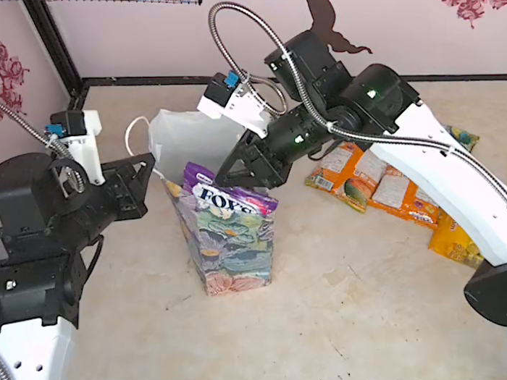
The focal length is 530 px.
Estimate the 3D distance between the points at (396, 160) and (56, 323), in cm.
35.6
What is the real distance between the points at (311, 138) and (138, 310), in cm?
48.9
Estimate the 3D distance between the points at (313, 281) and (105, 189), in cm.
44.6
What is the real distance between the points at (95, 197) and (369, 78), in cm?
33.6
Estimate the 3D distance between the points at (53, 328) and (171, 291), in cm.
46.1
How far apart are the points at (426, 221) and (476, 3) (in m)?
0.503
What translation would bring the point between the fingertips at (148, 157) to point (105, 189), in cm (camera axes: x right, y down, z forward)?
-2.1, 3.2, -10.1
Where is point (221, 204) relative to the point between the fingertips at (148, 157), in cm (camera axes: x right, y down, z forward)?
10.0, 6.3, -0.5
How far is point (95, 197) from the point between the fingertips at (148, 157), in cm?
12.5
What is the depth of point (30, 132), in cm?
56.4
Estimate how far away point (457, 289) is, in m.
0.917
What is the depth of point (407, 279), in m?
0.933
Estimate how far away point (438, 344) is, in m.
0.852
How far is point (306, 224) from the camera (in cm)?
99.6
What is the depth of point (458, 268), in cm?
93.4
